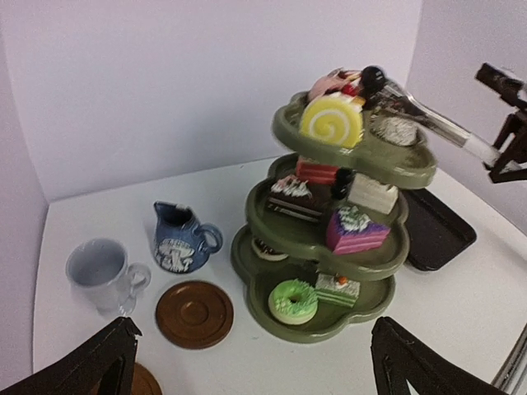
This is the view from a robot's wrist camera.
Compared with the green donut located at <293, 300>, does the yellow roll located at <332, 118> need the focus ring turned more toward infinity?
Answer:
No
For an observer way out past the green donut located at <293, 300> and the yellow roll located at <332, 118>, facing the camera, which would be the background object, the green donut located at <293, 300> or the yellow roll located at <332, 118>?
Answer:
The yellow roll
